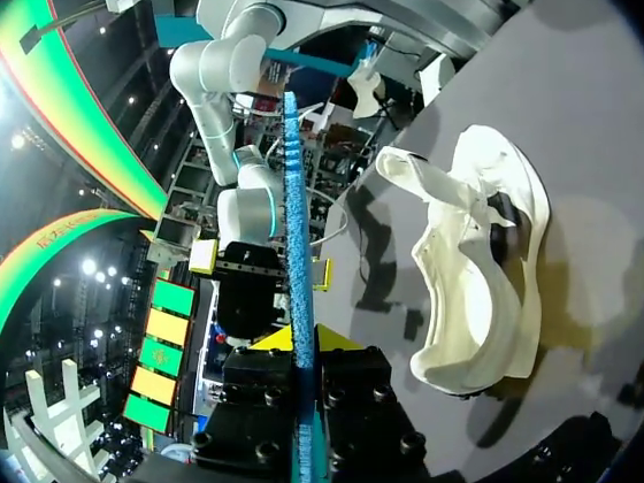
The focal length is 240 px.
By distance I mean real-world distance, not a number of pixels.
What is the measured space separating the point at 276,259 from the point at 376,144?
9.540 feet

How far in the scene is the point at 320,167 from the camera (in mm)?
2910

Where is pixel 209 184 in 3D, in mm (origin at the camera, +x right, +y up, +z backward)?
(-1163, 588, -2292)

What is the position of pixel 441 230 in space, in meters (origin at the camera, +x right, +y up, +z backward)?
(0.112, 0.010, -0.209)

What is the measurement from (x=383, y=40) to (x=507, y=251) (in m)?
1.193

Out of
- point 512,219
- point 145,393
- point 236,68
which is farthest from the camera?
point 145,393

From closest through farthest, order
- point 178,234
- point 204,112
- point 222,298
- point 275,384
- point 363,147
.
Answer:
point 275,384 → point 222,298 → point 204,112 → point 178,234 → point 363,147

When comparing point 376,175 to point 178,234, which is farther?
point 178,234

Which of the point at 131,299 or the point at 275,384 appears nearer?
the point at 275,384

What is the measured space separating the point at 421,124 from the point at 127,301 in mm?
7397

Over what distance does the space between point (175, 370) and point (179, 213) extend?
540.5cm

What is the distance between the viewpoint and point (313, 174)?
272.1 centimetres

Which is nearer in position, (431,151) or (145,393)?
(431,151)

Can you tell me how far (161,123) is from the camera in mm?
4598

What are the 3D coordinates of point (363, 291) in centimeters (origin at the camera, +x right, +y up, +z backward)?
(9.7, -11.6, -55.3)

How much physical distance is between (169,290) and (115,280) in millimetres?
1676

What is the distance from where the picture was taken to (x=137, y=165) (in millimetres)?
3808

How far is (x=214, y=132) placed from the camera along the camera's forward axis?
0.461 metres

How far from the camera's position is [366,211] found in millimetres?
663

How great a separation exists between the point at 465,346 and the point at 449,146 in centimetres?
31.4

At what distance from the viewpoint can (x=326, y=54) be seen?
1058 mm

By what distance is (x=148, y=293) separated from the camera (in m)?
5.702

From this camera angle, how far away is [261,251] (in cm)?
28.1
